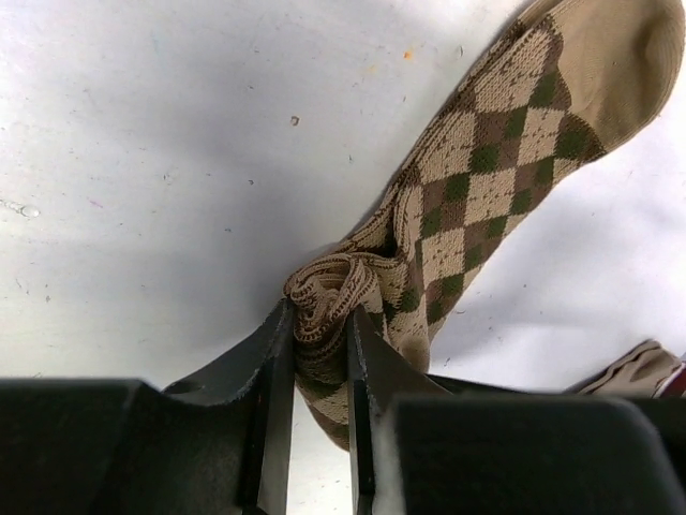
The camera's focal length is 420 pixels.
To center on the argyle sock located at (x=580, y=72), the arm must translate right.
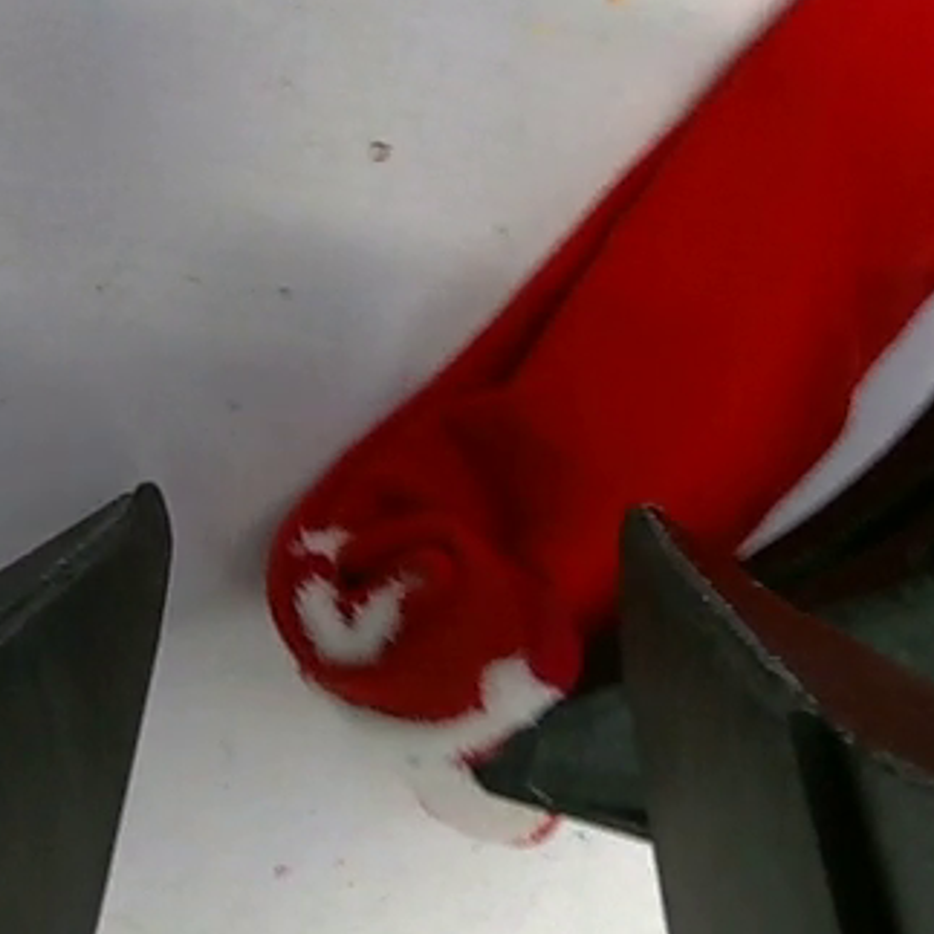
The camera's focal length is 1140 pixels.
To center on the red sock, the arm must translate right.
